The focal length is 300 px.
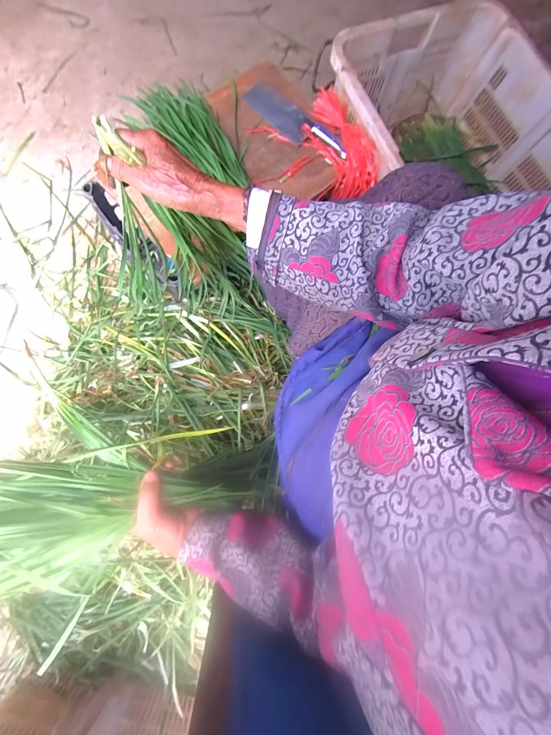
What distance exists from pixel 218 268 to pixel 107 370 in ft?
1.266

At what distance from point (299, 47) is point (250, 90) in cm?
82.8

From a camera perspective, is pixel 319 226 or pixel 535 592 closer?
pixel 535 592

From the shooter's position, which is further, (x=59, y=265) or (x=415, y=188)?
(x=59, y=265)

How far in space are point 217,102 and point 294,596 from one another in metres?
0.966

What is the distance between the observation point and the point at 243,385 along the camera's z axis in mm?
626

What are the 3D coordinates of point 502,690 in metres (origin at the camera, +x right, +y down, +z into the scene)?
(0.093, 0.133, 0.124)

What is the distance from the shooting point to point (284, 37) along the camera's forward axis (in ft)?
4.010

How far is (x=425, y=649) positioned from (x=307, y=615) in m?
0.205

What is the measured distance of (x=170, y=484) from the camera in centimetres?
40.4

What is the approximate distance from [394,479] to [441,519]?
0.044 meters

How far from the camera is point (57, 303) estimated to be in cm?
86.9

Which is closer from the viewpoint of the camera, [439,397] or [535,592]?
[535,592]

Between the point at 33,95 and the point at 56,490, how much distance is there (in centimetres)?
140.5

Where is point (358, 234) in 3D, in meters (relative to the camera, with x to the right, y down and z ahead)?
(0.091, -0.145, 0.330)

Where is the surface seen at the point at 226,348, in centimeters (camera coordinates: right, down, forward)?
(-10.9, -4.2, 66.8)

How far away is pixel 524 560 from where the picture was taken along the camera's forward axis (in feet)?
0.465

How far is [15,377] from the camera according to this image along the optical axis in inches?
31.71

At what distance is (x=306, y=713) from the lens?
26.1 cm

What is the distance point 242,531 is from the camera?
38.8 centimetres

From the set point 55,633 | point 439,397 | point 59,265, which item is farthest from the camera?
point 59,265

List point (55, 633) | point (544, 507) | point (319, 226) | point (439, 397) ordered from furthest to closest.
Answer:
point (55, 633), point (319, 226), point (439, 397), point (544, 507)

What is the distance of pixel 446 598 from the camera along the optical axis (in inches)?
6.22
